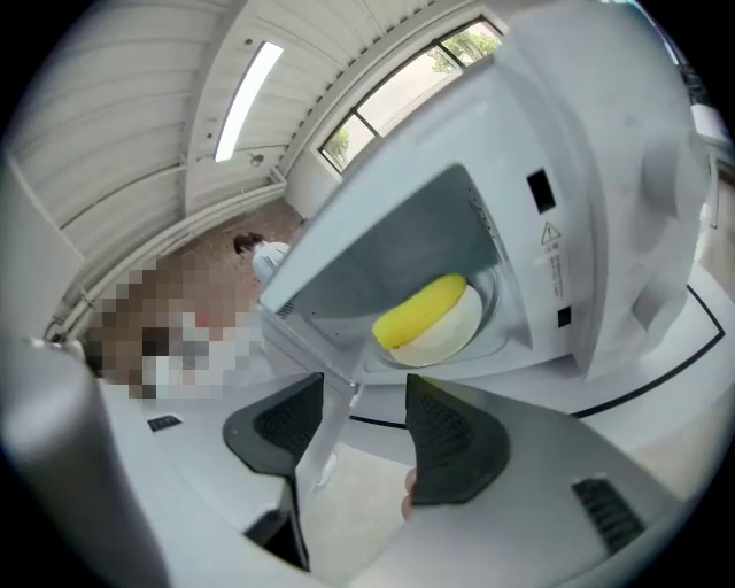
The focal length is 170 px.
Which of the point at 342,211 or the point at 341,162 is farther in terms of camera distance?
the point at 341,162

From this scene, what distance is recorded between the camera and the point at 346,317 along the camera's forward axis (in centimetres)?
35.9

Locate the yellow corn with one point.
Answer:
(422, 311)

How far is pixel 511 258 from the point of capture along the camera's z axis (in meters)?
0.094

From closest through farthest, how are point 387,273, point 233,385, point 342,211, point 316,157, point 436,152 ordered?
1. point 436,152
2. point 342,211
3. point 233,385
4. point 387,273
5. point 316,157

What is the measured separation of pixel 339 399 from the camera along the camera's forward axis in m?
0.281

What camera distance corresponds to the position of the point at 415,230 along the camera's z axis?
0.340 m

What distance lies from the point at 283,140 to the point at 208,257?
2185mm

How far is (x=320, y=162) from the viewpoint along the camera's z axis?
100.55 inches

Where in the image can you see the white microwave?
(597,195)

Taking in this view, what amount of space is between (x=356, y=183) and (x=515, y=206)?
0.319ft

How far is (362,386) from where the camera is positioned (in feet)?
1.042

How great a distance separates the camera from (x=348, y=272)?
408 mm

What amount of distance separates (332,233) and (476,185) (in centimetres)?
10.4

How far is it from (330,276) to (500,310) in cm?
31.0

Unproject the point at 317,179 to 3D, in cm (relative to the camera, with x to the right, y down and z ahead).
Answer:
(-91.0, -204.6, 277.8)

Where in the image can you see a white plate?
[451,333]

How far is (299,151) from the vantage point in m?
2.428

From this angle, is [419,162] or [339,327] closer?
[419,162]

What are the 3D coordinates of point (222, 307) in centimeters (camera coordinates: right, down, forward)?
(-189.9, 20.0, 187.9)
